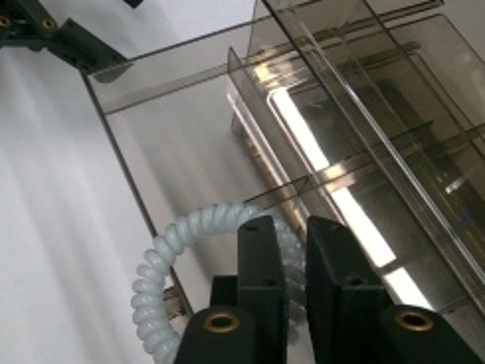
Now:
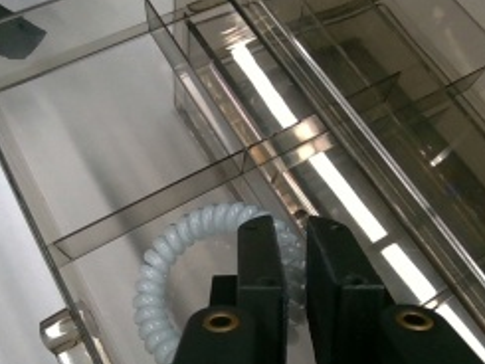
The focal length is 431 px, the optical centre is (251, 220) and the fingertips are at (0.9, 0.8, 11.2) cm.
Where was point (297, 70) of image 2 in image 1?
[346, 105]
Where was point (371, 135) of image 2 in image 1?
[405, 166]
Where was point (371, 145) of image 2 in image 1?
[404, 174]
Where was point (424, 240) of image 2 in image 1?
[447, 256]
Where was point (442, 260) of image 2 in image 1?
[461, 273]
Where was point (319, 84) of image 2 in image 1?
[365, 122]
